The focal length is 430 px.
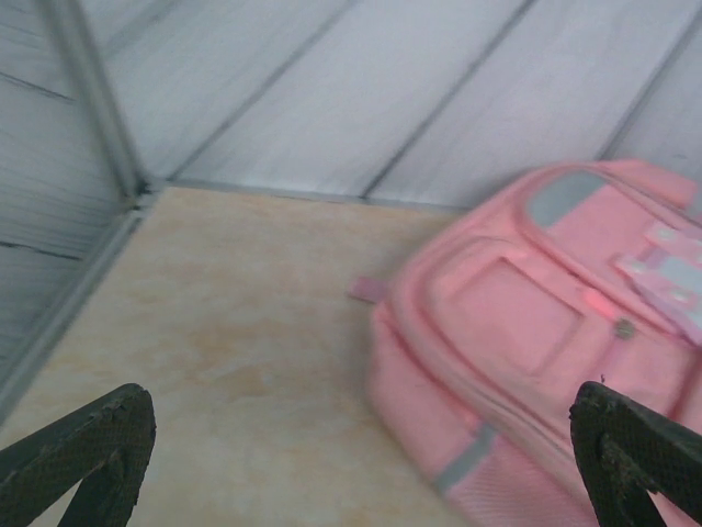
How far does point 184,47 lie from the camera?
0.407 m

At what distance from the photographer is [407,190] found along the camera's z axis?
49.3cm

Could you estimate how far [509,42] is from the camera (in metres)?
0.398

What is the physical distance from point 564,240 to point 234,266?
11.55 inches

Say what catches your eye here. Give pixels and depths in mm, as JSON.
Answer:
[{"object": "large pink fabric backpack", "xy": [527, 329], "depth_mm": 298}]

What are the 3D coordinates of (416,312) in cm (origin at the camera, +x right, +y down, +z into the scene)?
(4.9, 3.5, 30.8)

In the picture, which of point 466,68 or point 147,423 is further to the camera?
point 466,68

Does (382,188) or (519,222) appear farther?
(382,188)

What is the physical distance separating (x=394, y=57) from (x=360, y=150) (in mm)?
103

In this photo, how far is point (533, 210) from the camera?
1.248ft

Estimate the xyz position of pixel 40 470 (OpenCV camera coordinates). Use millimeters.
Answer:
(-44, 29, 61)

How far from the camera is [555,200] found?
0.390 metres

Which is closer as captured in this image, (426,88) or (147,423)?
(147,423)

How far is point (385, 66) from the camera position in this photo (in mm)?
415

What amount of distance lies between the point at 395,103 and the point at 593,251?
0.776 feet

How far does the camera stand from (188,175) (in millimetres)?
500

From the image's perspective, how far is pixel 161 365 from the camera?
328 mm

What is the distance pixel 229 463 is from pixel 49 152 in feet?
1.240
